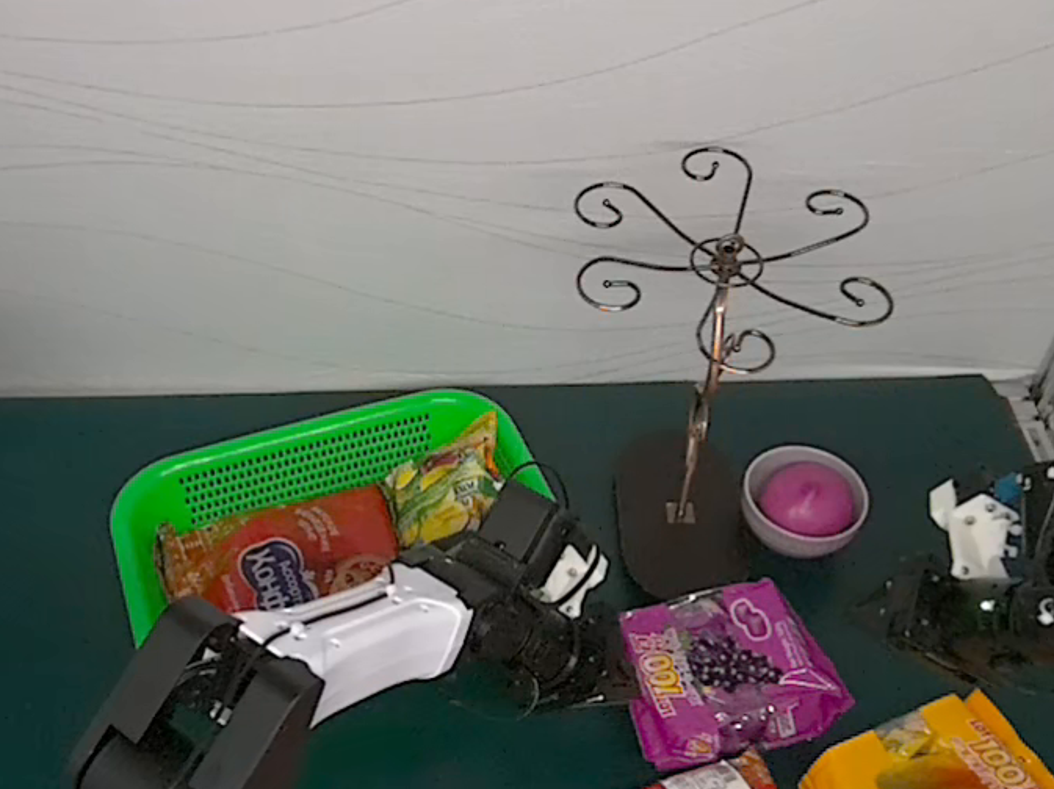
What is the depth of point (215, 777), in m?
0.54
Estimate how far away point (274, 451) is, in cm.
107.5
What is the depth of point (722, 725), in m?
0.92
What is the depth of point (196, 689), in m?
0.60
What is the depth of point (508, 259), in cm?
116.3
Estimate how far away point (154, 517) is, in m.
1.04
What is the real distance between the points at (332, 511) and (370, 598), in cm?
41.3
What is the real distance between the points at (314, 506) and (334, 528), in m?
0.05
